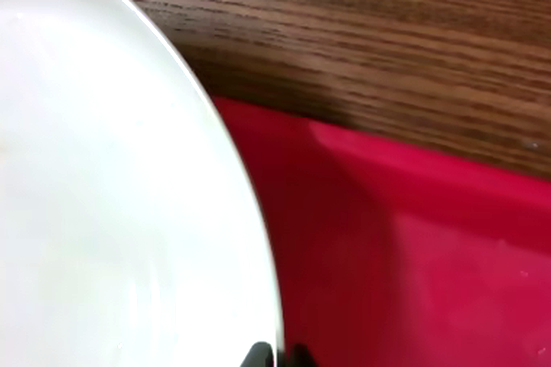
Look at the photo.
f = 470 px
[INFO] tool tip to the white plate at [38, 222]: 8 centimeters
